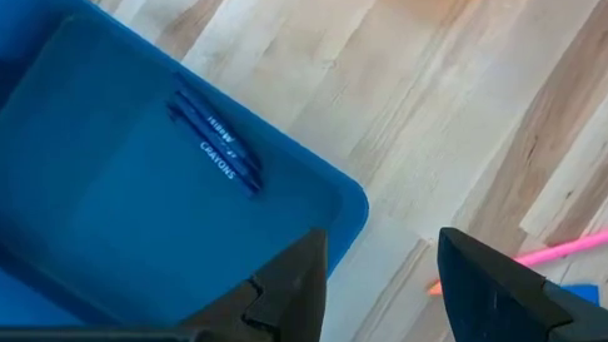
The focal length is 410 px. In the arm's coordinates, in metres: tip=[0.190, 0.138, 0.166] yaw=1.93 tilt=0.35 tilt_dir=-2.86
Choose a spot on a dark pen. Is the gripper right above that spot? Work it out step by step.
Dark pen: at (190, 94)
Spot straight below the gripper: (366, 211)
Gap right in the image ≈ -0.120 m
Gap up in the image ≈ 0.078 m
Image right, in the arm's axes = (cos(yaw), sin(yaw)) = (cos(1.93), sin(1.93)) = (-0.352, 0.936)
Image up, in the arm's axes = (-sin(yaw), cos(yaw)) = (-0.936, -0.352)
Move = gap right × image right + gap up × image up = -0.120 × (-0.352, 0.936) + 0.078 × (-0.936, -0.352) = (-0.031, -0.140) m
Goal = tip + move = (0.190, 0.138) + (-0.031, -0.140) = (0.159, -0.002) m
Distance to move = √((-0.031)² + (-0.140)²) = 0.143 m
Lined up (within 0.02 m)? 0.143 ≥ 0.02, so no
